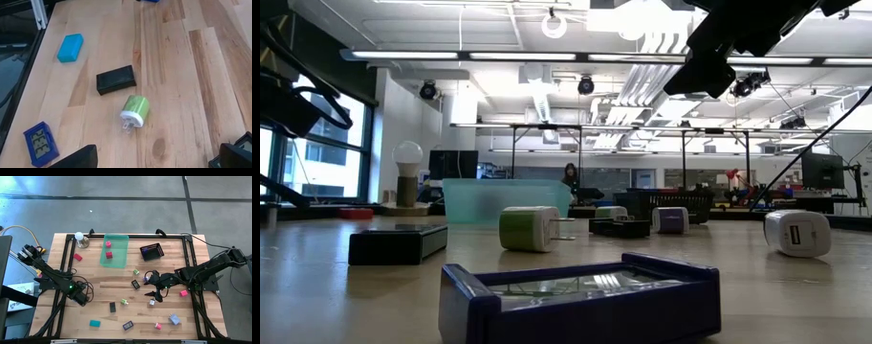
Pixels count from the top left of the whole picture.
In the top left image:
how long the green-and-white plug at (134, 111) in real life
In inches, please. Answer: Approx. 2.0 in.
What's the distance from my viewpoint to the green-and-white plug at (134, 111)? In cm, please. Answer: Approx. 28.4 cm.
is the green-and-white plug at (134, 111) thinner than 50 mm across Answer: Yep.
